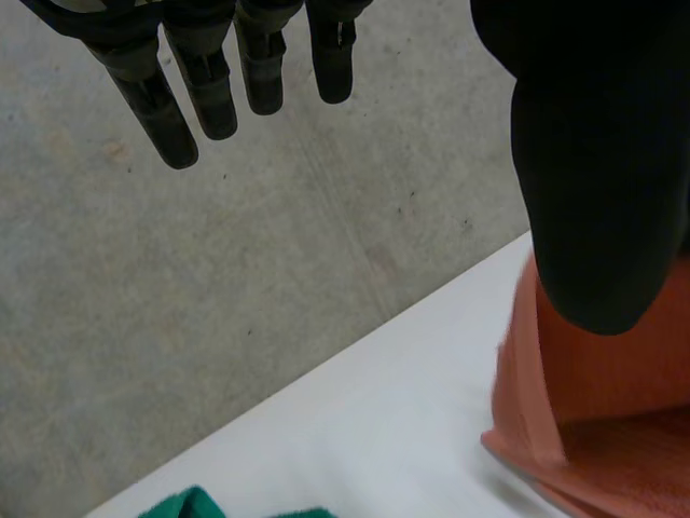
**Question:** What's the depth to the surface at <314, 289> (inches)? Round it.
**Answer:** Looks like 26 inches.

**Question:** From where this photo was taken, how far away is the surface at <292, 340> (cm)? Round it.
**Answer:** It's 65 centimetres away.

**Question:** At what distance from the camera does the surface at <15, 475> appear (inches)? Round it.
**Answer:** About 21 inches.

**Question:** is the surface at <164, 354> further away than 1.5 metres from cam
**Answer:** No

